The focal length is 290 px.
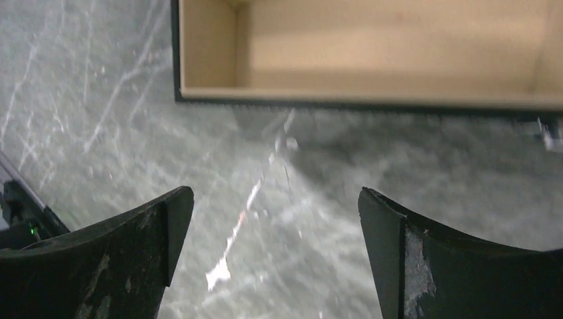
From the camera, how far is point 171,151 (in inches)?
9.42

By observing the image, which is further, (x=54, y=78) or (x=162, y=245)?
(x=54, y=78)

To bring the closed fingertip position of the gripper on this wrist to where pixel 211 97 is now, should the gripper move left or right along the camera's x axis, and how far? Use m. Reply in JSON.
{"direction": "left", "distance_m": 0.034}

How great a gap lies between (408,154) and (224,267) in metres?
0.166

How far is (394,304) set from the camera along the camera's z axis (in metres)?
0.102

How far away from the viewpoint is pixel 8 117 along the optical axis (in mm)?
379

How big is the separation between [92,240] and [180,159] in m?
0.159

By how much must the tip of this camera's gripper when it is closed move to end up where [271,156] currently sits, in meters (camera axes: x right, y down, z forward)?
(-0.004, -0.020, 0.045)

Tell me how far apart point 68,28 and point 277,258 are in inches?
11.83

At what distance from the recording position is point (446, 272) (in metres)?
0.069

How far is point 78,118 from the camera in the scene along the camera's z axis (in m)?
0.299

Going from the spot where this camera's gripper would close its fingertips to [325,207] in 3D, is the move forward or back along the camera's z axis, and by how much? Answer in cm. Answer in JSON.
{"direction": "forward", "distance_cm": 3.2}

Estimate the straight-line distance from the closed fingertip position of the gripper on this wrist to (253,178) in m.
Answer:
0.058

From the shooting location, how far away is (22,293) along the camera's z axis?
5.5 cm

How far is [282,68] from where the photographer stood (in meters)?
0.180

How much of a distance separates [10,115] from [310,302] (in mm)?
445

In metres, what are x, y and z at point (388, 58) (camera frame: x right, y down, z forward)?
(0.053, -0.052, 0.151)

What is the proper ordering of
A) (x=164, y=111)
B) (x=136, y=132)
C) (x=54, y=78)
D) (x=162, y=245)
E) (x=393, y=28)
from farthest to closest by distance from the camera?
(x=54, y=78)
(x=136, y=132)
(x=164, y=111)
(x=393, y=28)
(x=162, y=245)

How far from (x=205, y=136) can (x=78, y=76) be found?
176mm

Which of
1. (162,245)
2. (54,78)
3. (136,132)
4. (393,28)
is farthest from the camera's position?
(54,78)

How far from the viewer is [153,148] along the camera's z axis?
0.250m

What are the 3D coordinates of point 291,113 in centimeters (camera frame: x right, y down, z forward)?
(0.3, -2.8, 18.2)

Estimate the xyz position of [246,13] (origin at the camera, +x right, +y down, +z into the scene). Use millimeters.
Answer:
(-26, -93, 184)

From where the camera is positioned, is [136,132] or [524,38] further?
[136,132]

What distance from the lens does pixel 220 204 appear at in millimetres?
222

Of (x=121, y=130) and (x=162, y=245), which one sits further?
(x=121, y=130)

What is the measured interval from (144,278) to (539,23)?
0.187 m
